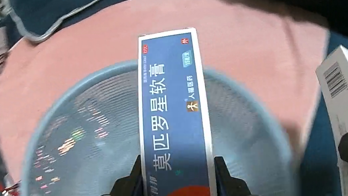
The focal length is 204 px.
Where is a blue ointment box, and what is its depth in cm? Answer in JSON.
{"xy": [175, 128], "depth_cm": 10.4}
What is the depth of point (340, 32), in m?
0.371
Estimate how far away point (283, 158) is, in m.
0.144
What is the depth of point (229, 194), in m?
0.081
